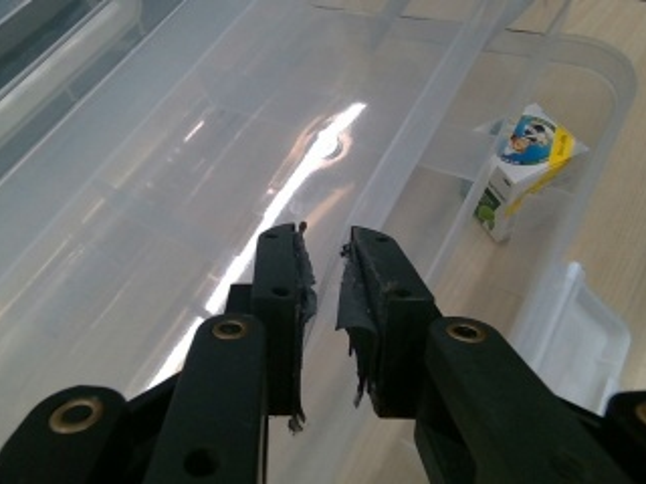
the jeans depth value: Not visible.
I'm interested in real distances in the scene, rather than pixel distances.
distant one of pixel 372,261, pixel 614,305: Pixel 614,305.
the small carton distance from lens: 25.1 cm.
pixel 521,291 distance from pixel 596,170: 9.8 cm.
